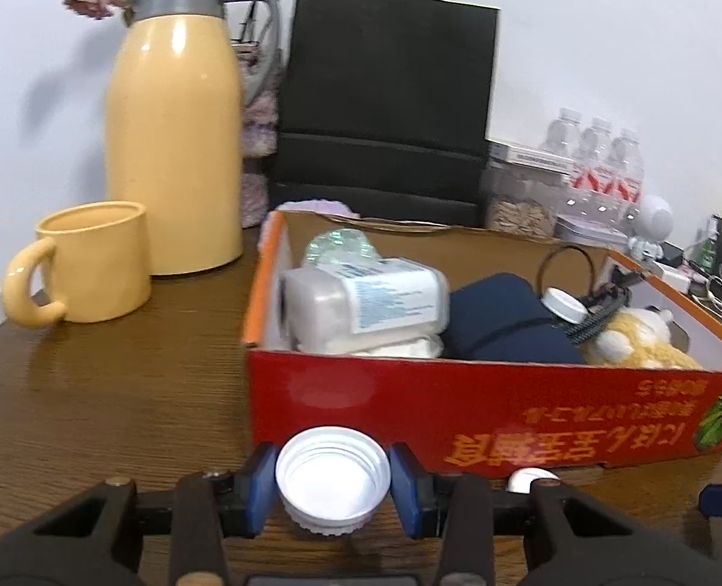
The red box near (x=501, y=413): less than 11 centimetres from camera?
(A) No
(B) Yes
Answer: A
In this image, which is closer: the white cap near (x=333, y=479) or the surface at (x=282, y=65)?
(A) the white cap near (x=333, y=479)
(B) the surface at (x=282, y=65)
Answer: A
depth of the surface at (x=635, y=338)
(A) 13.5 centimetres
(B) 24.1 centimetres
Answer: B
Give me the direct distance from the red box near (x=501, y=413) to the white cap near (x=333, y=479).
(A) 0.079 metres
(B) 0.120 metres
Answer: A
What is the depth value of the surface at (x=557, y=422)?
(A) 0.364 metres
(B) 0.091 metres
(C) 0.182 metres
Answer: C
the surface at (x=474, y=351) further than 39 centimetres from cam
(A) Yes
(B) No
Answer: B
